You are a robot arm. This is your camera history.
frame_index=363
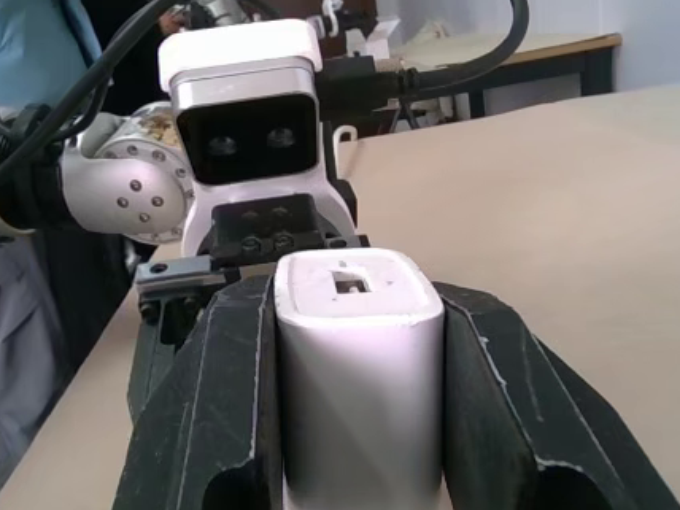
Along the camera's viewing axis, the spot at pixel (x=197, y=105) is 0.176 m out.
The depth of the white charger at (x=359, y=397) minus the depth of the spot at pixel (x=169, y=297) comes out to -0.109 m.
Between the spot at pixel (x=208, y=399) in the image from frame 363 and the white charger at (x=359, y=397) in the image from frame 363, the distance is 0.022 m.
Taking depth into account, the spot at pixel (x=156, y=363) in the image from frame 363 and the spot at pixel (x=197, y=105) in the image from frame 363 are 0.074 m apart.
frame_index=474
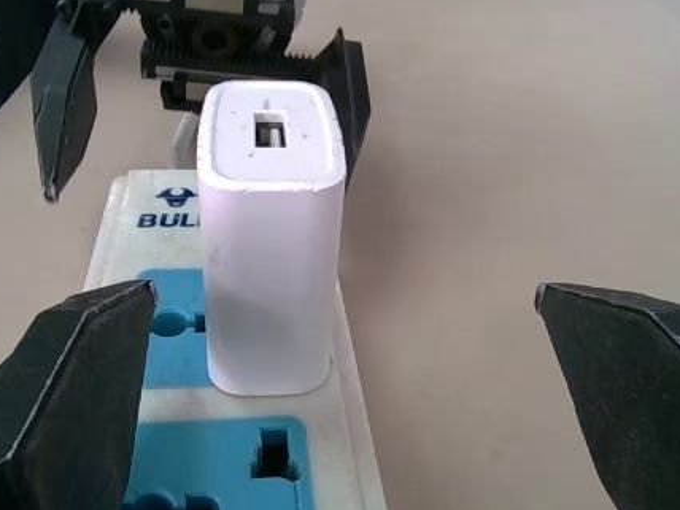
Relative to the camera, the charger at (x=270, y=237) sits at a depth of 0.107 m.
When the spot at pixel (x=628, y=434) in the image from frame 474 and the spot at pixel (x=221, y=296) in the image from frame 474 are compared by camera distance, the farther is the spot at pixel (x=221, y=296) in the image from frame 474.
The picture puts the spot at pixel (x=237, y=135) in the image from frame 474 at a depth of 0.108 m.
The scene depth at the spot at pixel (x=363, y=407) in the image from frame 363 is 0.079 m.
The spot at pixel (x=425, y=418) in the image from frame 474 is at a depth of 0.154 m.
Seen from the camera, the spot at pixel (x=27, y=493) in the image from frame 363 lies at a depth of 0.219 m.
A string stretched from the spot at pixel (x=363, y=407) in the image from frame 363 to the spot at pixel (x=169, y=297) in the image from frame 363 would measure 0.121 m.
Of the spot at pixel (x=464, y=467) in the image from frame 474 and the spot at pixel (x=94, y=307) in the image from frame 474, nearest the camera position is the spot at pixel (x=94, y=307) in the image from frame 474.
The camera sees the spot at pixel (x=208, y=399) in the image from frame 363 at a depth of 0.063 m.
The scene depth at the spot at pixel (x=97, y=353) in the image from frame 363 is 0.324 m.
